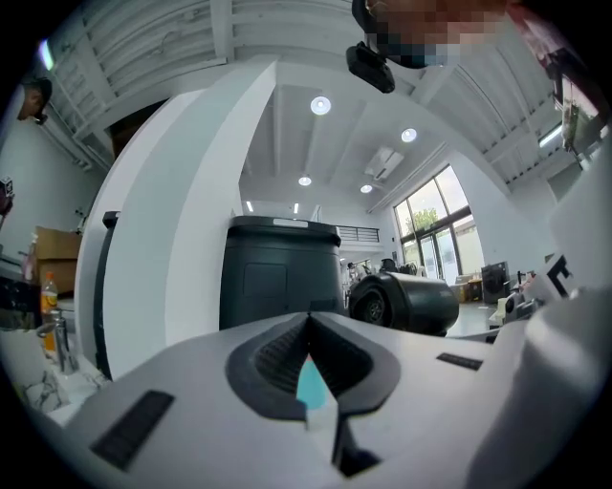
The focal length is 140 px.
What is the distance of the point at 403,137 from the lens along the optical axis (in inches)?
138.21

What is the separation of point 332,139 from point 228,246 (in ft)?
16.810

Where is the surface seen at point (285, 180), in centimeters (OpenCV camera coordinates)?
(-90.6, -262.4, 572.8)

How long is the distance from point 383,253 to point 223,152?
23.692 ft

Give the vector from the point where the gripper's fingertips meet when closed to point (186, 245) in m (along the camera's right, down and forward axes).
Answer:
(-0.235, -0.048, 0.117)

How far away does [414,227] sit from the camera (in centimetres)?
509.9

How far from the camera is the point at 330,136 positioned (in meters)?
4.002

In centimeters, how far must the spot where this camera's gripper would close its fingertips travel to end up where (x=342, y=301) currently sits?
51.3

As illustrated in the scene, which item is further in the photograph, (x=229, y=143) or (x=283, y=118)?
(x=283, y=118)

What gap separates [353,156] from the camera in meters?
4.655

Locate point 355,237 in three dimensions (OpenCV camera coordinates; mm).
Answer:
(2199, -271, 6371)

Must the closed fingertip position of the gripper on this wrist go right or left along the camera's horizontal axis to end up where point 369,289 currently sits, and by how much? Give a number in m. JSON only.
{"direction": "right", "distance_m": 0.050}

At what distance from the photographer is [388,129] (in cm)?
347.8

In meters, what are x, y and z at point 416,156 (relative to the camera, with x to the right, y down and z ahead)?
(3.846, -3.075, 3.880)

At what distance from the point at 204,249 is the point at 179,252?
9.2cm

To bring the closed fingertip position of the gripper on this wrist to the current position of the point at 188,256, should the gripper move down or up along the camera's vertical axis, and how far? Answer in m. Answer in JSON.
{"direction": "up", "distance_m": 0.028}

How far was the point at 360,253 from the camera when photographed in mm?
6466

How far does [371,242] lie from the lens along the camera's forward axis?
6.456 m

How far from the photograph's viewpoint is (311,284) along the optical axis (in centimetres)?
52.1

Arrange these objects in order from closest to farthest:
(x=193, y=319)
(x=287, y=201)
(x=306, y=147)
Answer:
1. (x=193, y=319)
2. (x=306, y=147)
3. (x=287, y=201)

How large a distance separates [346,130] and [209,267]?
5214 millimetres

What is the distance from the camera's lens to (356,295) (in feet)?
0.457

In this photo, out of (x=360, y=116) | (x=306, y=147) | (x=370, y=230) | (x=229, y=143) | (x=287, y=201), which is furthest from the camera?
(x=370, y=230)

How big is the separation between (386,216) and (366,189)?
1.659 metres

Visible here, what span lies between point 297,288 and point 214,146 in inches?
19.47

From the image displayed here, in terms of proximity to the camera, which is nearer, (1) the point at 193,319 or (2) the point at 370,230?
(1) the point at 193,319
